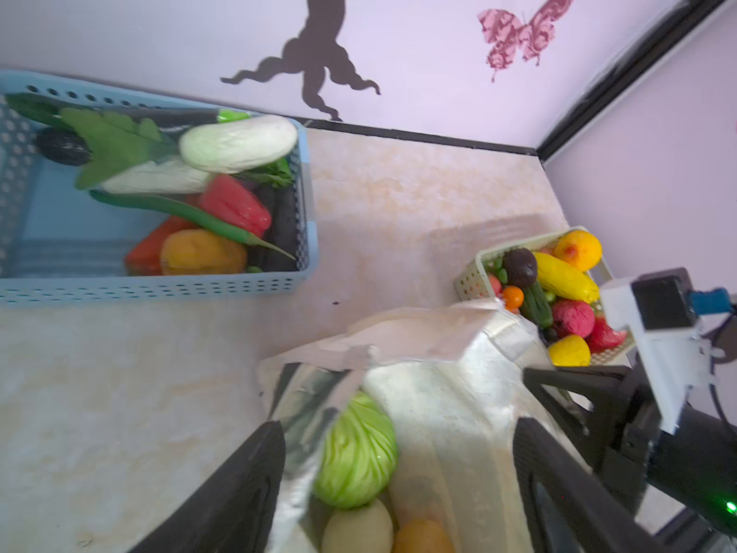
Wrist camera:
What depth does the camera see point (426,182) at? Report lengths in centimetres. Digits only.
57.0
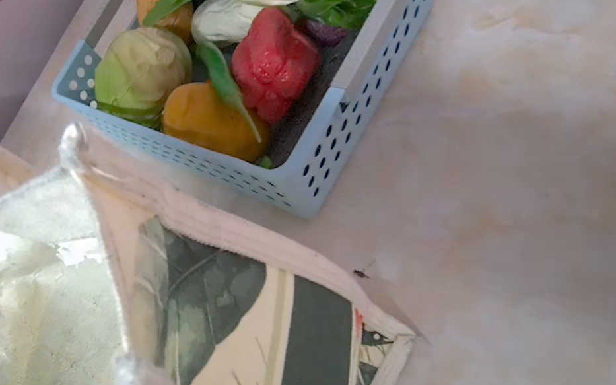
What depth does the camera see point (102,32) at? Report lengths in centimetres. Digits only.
43.8
